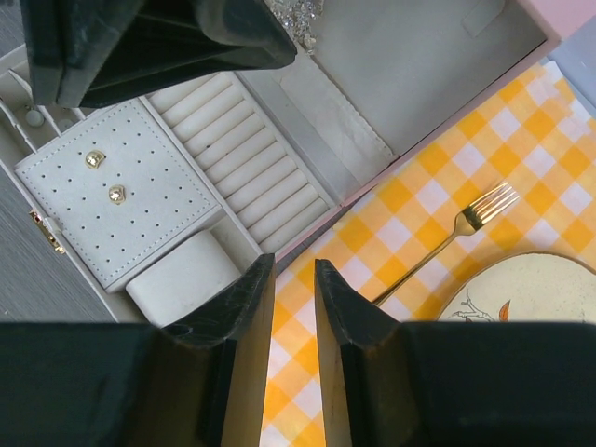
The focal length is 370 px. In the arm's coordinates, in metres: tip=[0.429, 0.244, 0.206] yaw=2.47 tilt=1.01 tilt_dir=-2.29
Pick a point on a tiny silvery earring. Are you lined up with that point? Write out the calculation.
Tiny silvery earring: pixel (94, 158)
Where the gripper would land if lowered straight down: (279, 270)
Gap right in the image ≈ -0.133 m
Gap up in the image ≈ 0.076 m
Image right, in the arm's axes = (cos(yaw), sin(yaw)) = (cos(2.47), sin(2.47)) = (-0.783, 0.622)
Image up, in the arm's axes = (-sin(yaw), cos(yaw)) = (-0.622, -0.783)
Move = gap right × image right + gap up × image up = -0.133 × (-0.783, 0.622) + 0.076 × (-0.622, -0.783) = (0.057, -0.142) m
New position = tip + move = (0.429, 0.244) + (0.057, -0.142) = (0.486, 0.102) m
Distance to move = √(0.057² + (-0.142)²) = 0.153 m
Lined up (within 0.02 m)? 0.153 ≥ 0.02, so no
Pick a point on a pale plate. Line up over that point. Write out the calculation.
Pale plate: pixel (531, 286)
Where the gripper would land if lowered straight down: (279, 270)
Gap right in the image ≈ 0.230 m
Gap up in the image ≈ -0.013 m
Image right, in the arm's axes = (cos(yaw), sin(yaw)) = (cos(2.47), sin(2.47)) = (-0.783, 0.622)
Image up, in the arm's axes = (-sin(yaw), cos(yaw)) = (-0.622, -0.783)
Move = gap right × image right + gap up × image up = 0.230 × (-0.783, 0.622) + (-0.013) × (-0.622, -0.783) = (-0.172, 0.153) m
New position = tip + move = (0.429, 0.244) + (-0.172, 0.153) = (0.257, 0.397) m
Distance to move = √((-0.172)² + 0.153²) = 0.230 m
Lined up to begin with (within 0.02 m)? 0.230 ≥ 0.02, so no
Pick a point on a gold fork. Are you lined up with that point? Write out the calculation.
Gold fork: pixel (479, 213)
Where the gripper would land if lowered straight down: (279, 270)
Gap right in the image ≈ 0.186 m
Gap up in the image ≈ 0.055 m
Image right, in the arm's axes = (cos(yaw), sin(yaw)) = (cos(2.47), sin(2.47)) = (-0.783, 0.622)
Image up, in the arm's axes = (-sin(yaw), cos(yaw)) = (-0.622, -0.783)
Move = gap right × image right + gap up × image up = 0.186 × (-0.783, 0.622) + 0.055 × (-0.622, -0.783) = (-0.180, 0.073) m
New position = tip + move = (0.429, 0.244) + (-0.180, 0.073) = (0.249, 0.317) m
Distance to move = √((-0.180)² + 0.073²) = 0.194 m
Lined up (within 0.02 m)? 0.194 ≥ 0.02, so no
